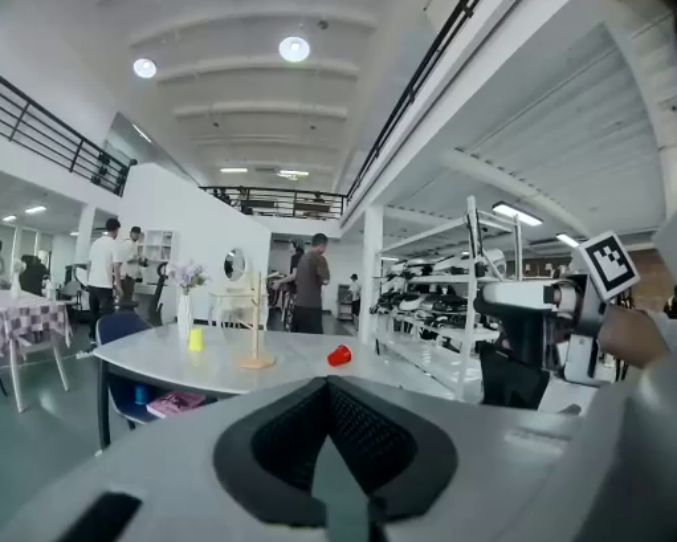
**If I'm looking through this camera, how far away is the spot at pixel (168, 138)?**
Close to 4.208 m.

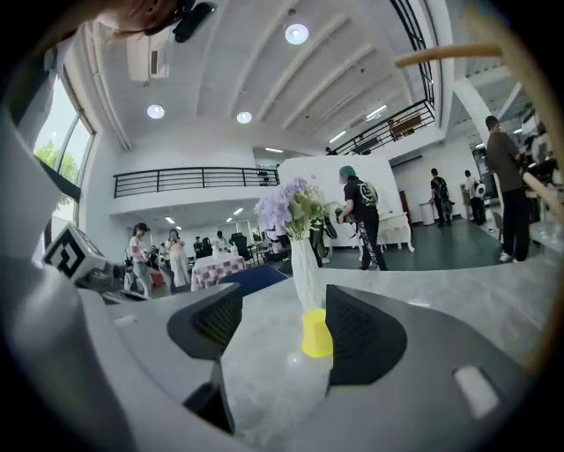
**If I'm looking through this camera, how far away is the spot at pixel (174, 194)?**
Close to 3.479 m.

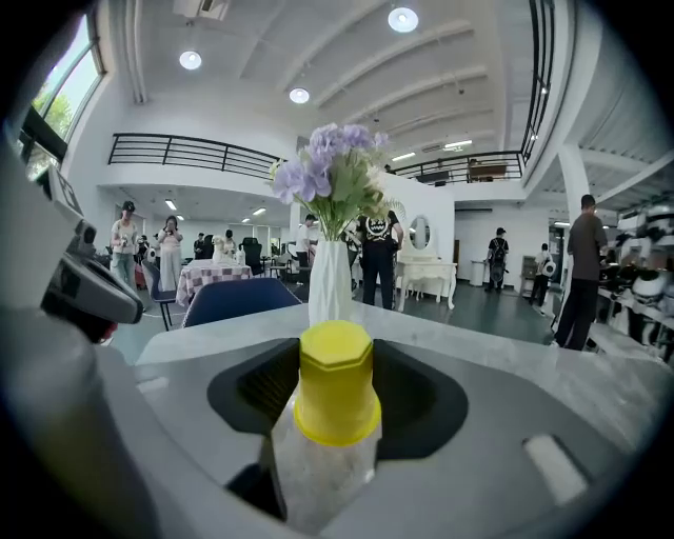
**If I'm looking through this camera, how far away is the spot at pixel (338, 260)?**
Close to 0.240 m.

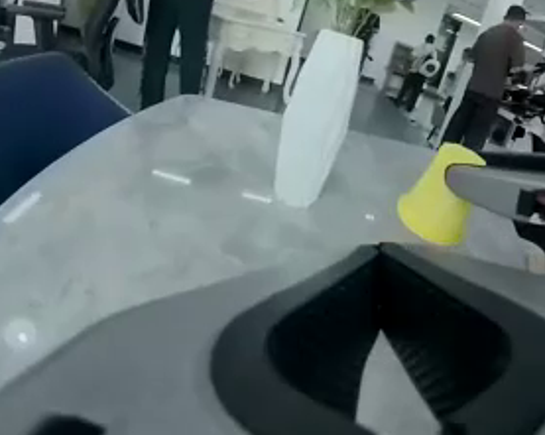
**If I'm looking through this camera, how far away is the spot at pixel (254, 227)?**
Close to 0.339 m.

